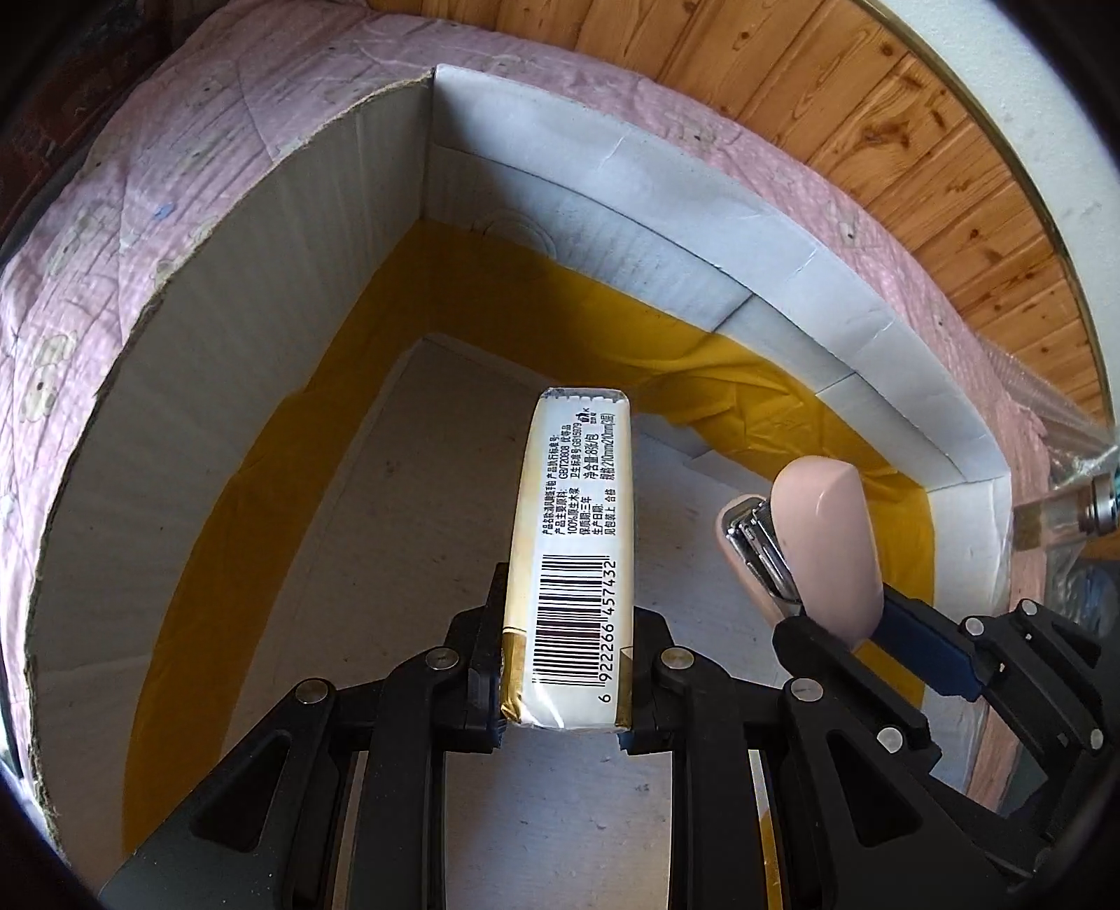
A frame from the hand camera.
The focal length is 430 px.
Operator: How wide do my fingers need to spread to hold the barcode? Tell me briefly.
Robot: Around 1.2 centimetres across.
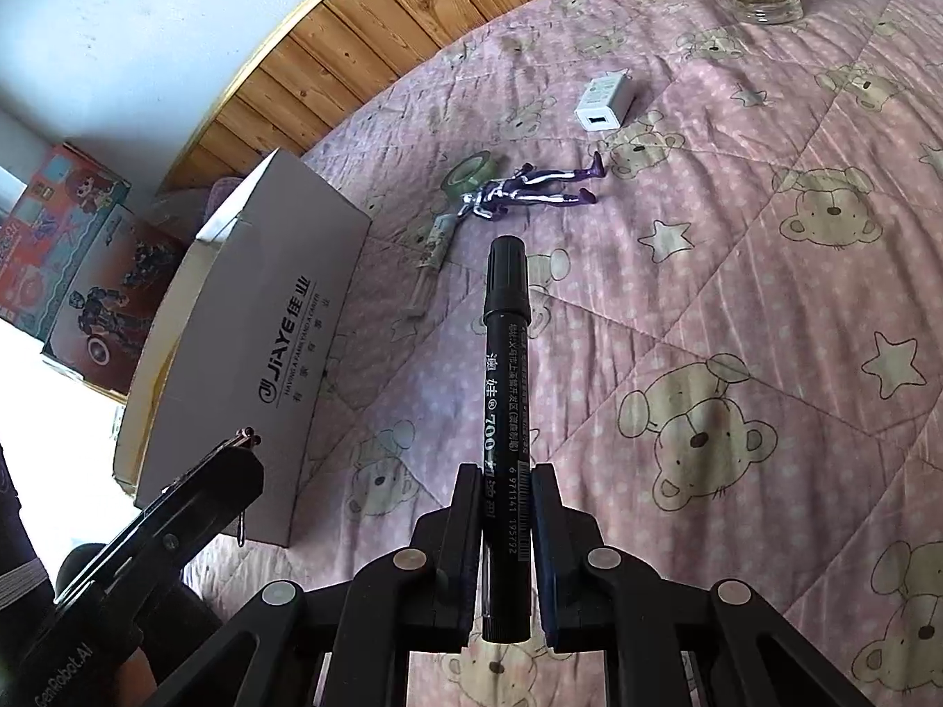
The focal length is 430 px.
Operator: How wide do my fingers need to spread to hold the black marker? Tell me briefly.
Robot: Around 1.3 centimetres across.
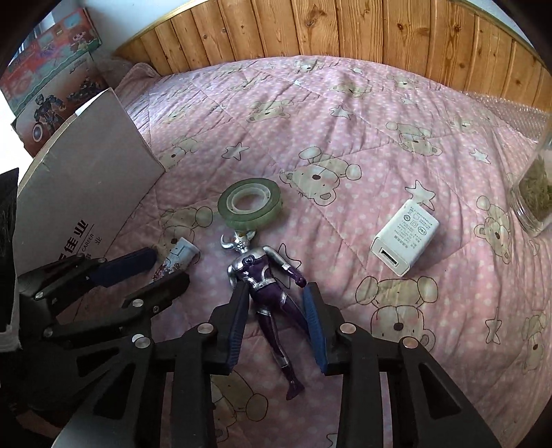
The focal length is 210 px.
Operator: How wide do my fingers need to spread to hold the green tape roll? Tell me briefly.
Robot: Around 4.9 centimetres across.
